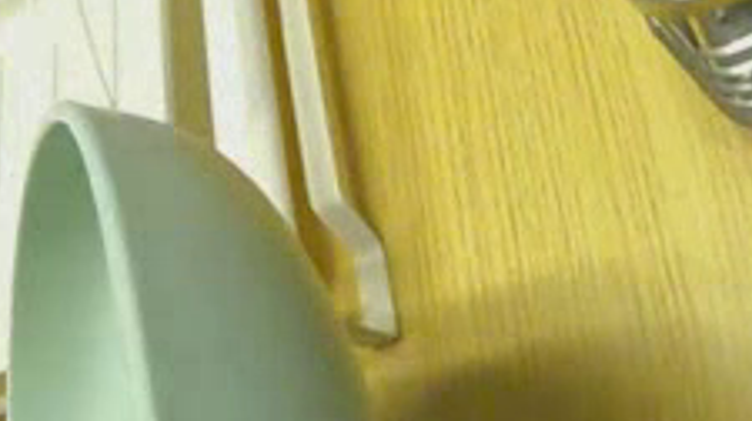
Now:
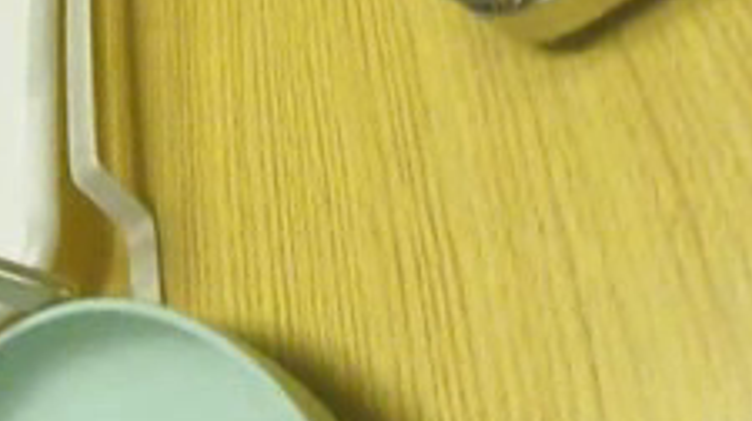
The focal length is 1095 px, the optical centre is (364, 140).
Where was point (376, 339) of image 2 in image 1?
[618, 369]
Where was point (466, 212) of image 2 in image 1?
[699, 271]
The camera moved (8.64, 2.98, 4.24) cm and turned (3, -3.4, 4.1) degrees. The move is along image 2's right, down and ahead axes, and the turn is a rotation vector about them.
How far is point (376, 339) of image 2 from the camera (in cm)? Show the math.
Same point in image 1: (618, 369)
Lens distortion: too large to triangulate
Estimated depth: about 22.9 cm
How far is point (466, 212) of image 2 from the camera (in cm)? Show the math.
Same point in image 1: (699, 271)
Lens distortion: too large to triangulate
Estimated depth: about 22.7 cm
